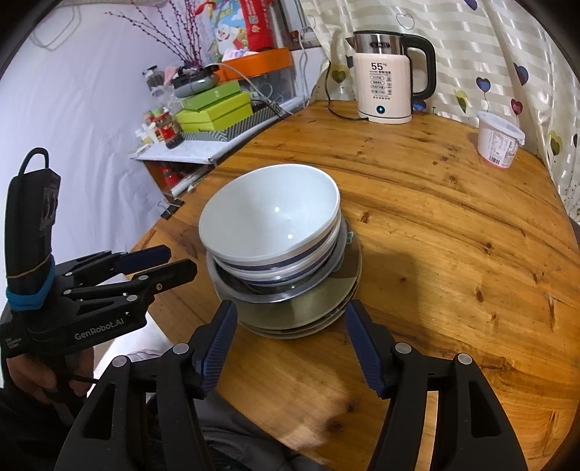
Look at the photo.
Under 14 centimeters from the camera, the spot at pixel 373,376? Yes
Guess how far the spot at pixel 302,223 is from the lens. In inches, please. Approx. 7.9 inches
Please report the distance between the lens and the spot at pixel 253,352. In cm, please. Approx. 19.4 centimeters
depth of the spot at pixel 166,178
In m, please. Approx. 0.960 meters
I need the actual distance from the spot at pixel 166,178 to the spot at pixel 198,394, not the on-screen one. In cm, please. Approx. 114.1 centimeters
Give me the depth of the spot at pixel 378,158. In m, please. Approx. 0.345 meters
